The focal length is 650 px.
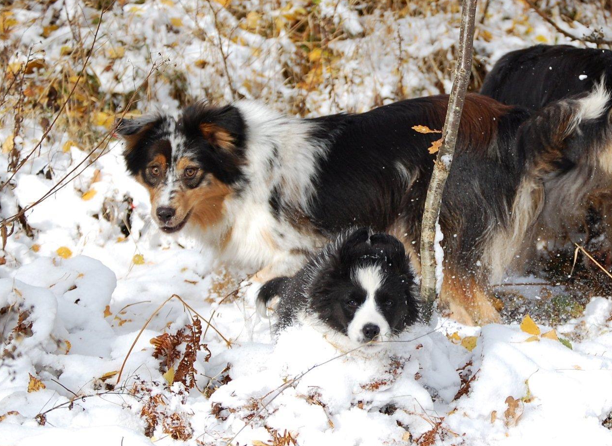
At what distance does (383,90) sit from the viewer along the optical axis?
7.80m

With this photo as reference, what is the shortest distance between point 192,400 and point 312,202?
219 centimetres

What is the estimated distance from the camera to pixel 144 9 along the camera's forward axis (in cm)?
848

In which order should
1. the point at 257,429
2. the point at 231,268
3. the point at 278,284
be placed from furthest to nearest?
the point at 231,268
the point at 278,284
the point at 257,429

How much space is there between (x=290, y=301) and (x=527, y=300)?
2476 mm

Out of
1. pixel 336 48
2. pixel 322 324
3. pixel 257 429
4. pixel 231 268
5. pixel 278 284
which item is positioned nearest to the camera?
pixel 257 429

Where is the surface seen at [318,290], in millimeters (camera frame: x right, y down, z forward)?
(65, 344, 3358)

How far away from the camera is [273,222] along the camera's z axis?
16.3 ft

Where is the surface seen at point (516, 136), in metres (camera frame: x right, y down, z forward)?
(1.50, -0.61, 4.65)

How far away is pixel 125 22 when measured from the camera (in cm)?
833

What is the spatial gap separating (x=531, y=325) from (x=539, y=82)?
2636 millimetres

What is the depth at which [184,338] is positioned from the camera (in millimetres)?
3263

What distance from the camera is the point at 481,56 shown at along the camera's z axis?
26.8 ft

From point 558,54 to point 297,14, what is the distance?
158 inches

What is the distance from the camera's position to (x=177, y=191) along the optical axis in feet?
15.8

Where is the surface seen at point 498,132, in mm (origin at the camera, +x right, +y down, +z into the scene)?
(1382, -647, 4705)

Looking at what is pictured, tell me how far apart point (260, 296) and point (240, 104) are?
1733 millimetres

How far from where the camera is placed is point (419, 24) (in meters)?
8.56

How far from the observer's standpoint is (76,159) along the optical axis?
22.2ft

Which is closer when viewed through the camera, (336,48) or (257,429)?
(257,429)

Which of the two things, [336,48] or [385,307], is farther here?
[336,48]

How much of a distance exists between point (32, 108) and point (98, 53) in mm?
1077
